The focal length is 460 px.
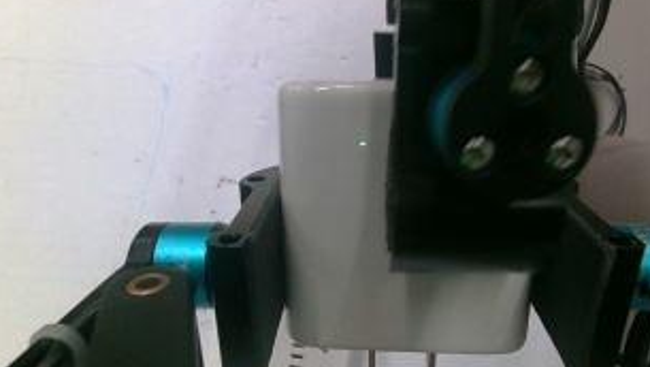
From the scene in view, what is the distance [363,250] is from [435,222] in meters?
0.022

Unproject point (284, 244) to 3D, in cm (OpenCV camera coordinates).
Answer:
(-0.8, 1.3, 9.8)

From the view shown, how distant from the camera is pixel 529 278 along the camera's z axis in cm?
9.1

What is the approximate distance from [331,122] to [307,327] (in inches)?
1.71

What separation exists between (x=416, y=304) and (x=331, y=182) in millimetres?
31

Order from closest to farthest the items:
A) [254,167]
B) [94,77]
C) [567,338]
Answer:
[567,338] < [254,167] < [94,77]

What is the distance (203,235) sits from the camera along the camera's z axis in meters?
0.092

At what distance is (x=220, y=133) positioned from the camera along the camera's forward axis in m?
0.350

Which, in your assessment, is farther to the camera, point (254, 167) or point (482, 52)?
point (254, 167)

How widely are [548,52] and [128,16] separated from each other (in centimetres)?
40.1

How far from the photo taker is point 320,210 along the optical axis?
3.64 inches

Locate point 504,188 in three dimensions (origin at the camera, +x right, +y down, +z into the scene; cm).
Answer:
(2.6, 0.1, 6.5)

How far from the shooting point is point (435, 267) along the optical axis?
3.14 inches

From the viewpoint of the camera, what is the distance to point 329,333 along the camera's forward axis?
9.7cm

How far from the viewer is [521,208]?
0.242ft

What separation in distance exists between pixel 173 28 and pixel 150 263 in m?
0.338

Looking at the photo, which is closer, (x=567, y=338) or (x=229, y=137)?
(x=567, y=338)

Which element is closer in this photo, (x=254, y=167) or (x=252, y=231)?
(x=252, y=231)

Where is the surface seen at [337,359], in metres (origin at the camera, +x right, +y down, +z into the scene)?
(0.008, 0.102, 0.266)

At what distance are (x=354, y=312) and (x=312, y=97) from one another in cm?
4.5

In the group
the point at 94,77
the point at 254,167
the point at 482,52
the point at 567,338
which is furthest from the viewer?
the point at 94,77

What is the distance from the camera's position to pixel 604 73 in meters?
1.000

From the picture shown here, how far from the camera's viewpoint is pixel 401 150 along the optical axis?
0.071 metres
